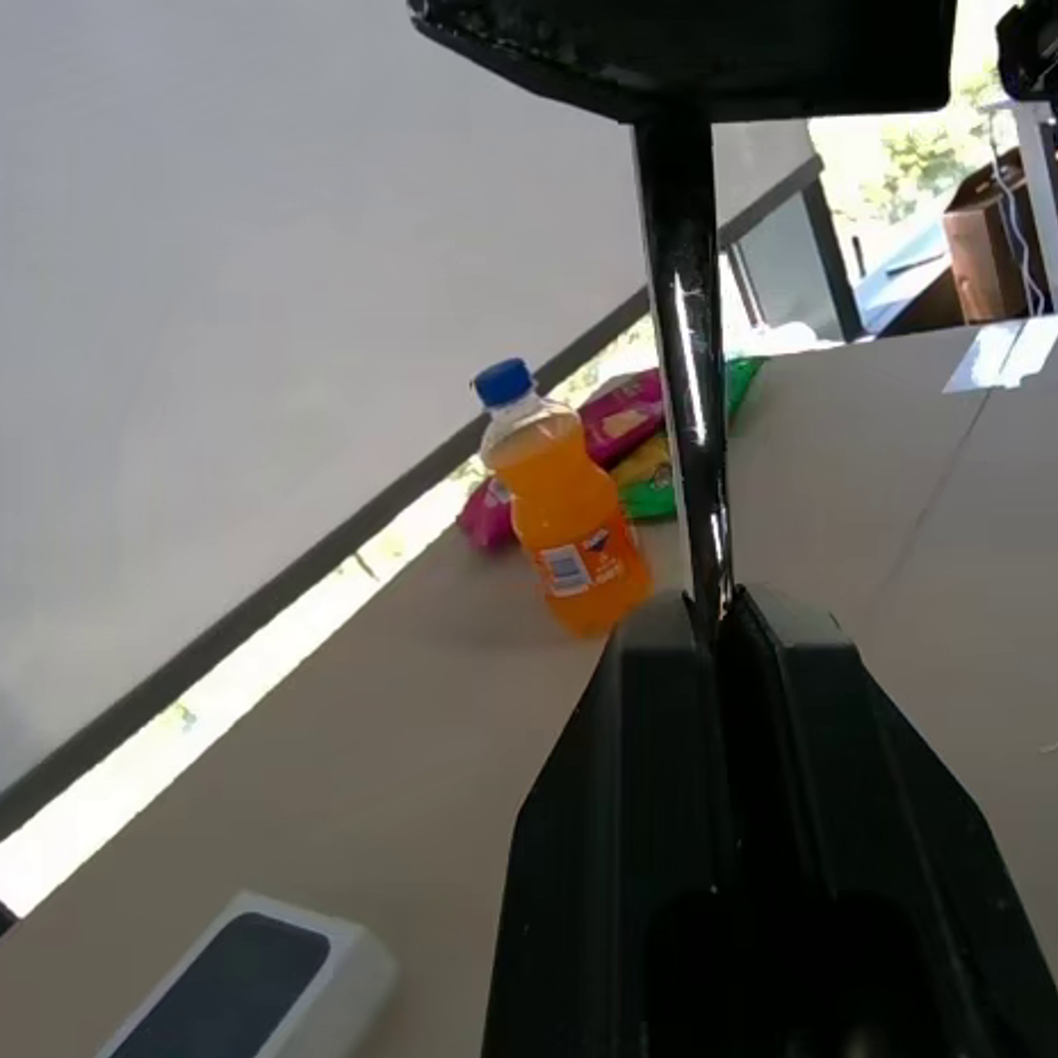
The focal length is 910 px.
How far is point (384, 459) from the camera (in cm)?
90.5
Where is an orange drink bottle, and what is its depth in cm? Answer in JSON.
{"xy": [566, 514], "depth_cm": 50.8}
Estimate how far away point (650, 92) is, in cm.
9.5
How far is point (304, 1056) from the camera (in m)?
0.320
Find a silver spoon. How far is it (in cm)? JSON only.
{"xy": [687, 434], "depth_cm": 9.7}
